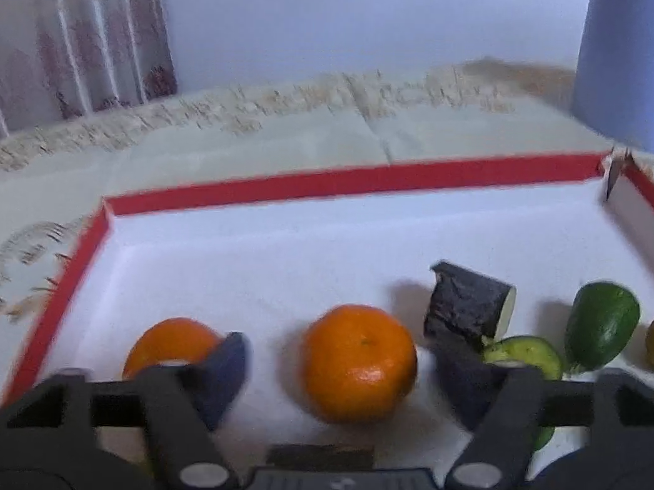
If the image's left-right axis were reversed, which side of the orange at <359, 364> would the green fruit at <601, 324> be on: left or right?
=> Left
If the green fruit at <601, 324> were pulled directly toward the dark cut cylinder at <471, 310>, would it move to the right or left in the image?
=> Left
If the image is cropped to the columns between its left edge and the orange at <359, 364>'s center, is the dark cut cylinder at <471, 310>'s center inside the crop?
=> No
